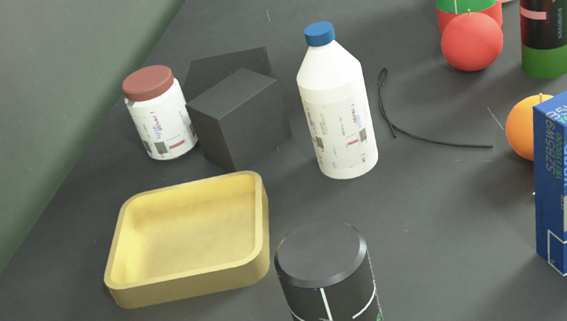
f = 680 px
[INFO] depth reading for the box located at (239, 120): 799 mm
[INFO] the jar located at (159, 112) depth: 842 mm
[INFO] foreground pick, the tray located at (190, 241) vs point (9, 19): the tray located at (190, 241)
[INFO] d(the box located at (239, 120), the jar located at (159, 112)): 111 mm
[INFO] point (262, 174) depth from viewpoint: 817 mm
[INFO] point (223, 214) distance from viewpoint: 770 mm
